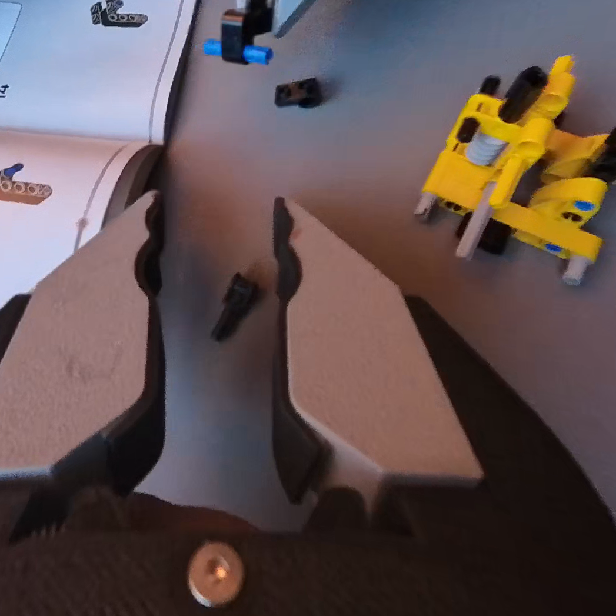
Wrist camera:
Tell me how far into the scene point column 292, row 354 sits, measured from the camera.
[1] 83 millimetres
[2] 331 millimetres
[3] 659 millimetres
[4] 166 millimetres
1
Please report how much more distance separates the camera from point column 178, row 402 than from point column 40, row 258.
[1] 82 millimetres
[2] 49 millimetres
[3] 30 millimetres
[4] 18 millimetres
3
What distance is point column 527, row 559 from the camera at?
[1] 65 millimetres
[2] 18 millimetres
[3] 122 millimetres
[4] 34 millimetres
1
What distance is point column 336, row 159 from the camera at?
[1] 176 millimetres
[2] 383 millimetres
1
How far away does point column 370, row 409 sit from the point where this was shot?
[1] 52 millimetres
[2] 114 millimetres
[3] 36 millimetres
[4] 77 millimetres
4
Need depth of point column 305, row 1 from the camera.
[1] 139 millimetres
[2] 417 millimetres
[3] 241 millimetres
1
